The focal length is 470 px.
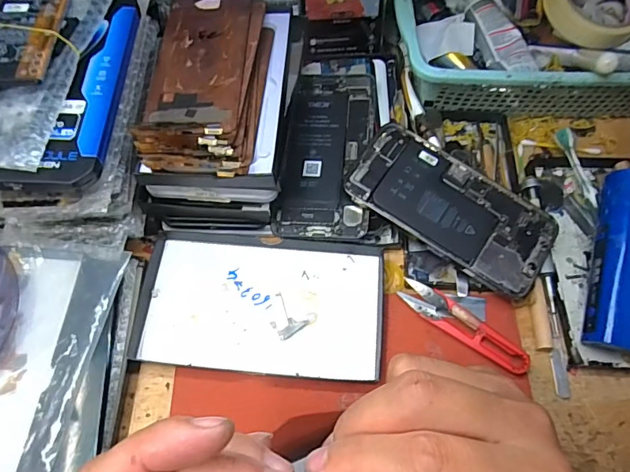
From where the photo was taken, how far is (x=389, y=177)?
0.368m

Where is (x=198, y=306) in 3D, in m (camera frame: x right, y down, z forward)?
(-0.089, 0.054, 0.359)

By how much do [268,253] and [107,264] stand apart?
0.388ft

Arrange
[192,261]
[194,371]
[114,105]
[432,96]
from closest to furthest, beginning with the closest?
[114,105], [194,371], [192,261], [432,96]

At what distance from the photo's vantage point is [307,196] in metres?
0.378

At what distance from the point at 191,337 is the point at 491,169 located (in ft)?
0.916

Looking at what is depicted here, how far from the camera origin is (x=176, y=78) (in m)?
0.349

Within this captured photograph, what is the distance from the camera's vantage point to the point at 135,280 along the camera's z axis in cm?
36.3

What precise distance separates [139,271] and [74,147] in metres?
0.116

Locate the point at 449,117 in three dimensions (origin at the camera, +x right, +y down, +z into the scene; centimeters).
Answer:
(12.5, -11.0, 43.6)

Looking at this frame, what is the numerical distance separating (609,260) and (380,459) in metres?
0.260

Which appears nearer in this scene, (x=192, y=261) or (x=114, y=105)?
(x=114, y=105)

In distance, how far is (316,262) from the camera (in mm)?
373

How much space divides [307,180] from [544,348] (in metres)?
0.220

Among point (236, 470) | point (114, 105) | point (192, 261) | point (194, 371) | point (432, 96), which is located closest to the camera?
point (236, 470)

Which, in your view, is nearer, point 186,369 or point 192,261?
point 186,369

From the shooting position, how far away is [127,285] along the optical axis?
1.179ft

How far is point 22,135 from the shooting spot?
0.271m

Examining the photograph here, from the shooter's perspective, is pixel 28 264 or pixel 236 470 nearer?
pixel 236 470

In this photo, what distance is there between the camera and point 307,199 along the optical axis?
37.7cm

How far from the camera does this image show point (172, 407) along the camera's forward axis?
330 mm

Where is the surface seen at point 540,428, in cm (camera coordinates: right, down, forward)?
(8.6, 7.3, 17.9)

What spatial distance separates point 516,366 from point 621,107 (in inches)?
10.46
